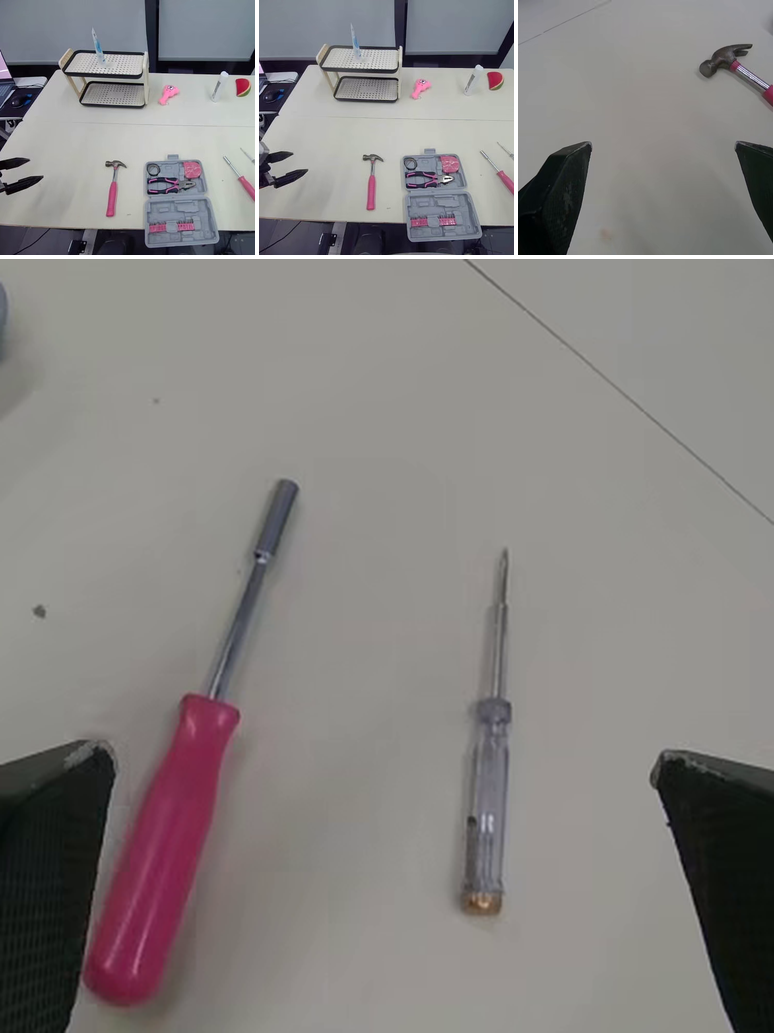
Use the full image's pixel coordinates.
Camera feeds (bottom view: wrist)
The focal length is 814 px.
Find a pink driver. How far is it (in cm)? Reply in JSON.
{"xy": [162, 852], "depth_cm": 20.9}
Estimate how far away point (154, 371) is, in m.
0.273
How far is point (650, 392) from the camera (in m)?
0.336
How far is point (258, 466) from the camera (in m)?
0.273
